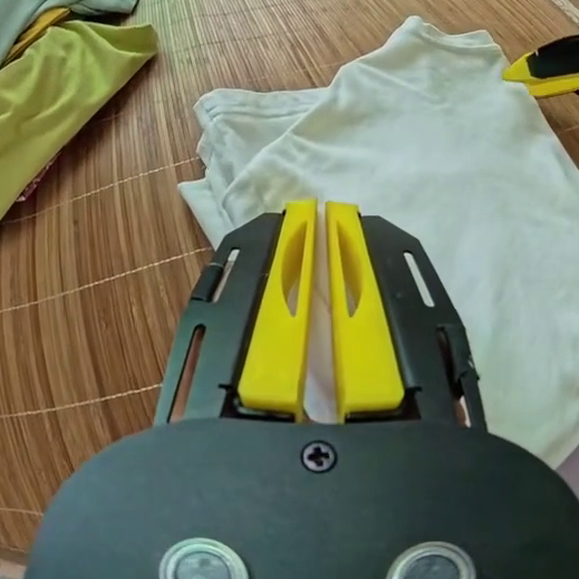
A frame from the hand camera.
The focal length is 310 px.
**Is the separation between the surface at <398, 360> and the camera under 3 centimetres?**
No

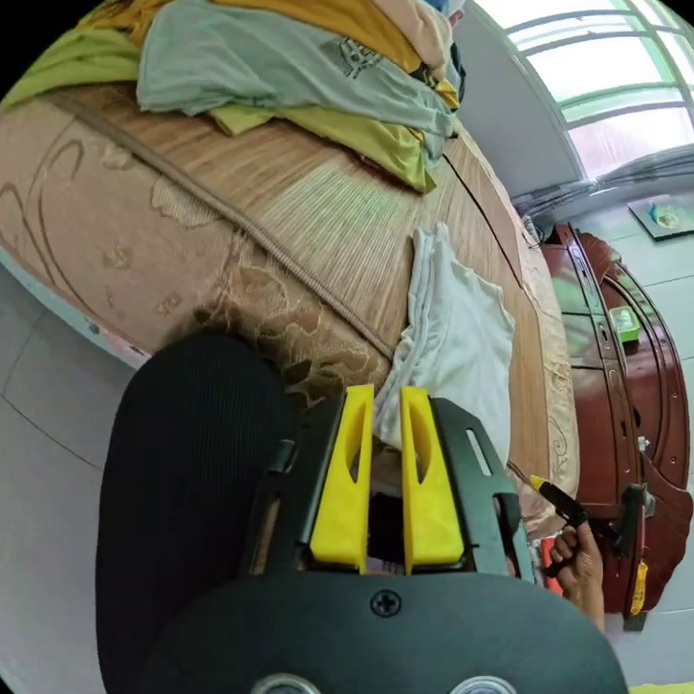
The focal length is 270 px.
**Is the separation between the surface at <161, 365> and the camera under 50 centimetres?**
Yes

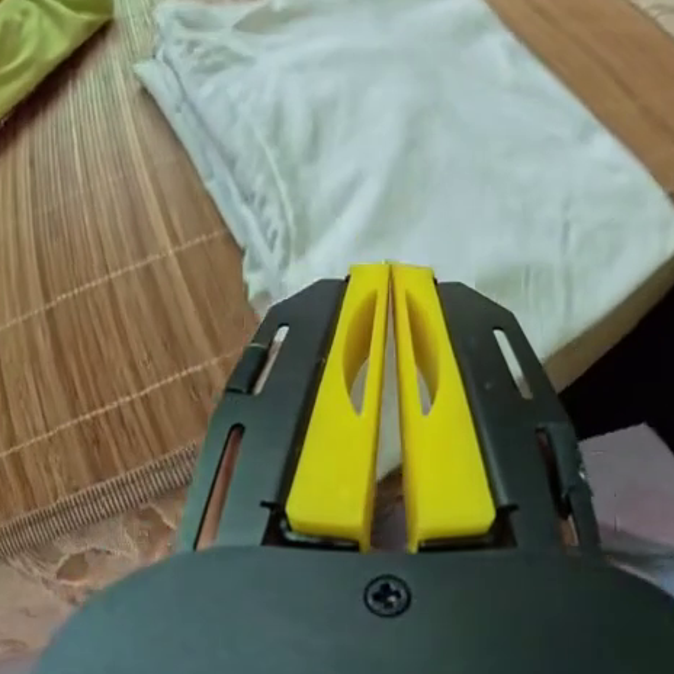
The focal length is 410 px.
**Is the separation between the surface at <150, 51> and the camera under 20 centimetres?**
No

